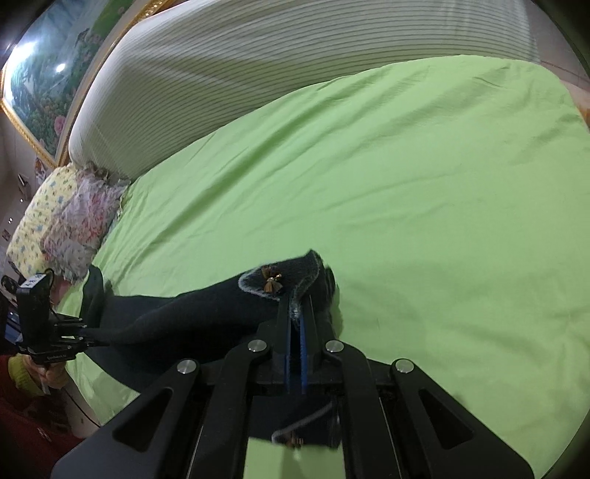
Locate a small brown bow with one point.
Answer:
[271,282]

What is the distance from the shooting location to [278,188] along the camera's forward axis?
0.277 metres

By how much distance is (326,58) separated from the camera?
0.955 ft

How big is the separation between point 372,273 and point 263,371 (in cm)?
12.6

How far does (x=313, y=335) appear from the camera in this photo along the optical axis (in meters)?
0.084

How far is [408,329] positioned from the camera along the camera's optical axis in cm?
13.5

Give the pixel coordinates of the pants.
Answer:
(192, 310)

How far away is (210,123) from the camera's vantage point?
43.1cm

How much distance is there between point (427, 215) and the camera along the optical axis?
163 millimetres

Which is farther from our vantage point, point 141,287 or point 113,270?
point 113,270

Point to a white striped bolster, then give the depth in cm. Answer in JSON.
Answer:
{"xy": [258, 66], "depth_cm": 31.6}

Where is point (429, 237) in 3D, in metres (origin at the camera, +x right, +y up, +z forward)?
(0.108, 0.003, 0.155)

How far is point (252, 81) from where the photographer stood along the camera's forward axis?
34.4cm

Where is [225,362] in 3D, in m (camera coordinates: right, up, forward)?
(-0.023, -0.042, 0.067)

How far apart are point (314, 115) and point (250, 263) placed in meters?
0.240

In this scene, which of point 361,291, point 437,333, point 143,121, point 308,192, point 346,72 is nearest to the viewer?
point 437,333

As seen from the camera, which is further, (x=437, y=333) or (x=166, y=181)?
(x=166, y=181)

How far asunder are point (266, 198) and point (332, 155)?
0.098 m

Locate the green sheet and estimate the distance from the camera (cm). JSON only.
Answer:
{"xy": [424, 184], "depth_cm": 17.5}

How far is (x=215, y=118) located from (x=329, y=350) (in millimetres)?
497

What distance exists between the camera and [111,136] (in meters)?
0.446
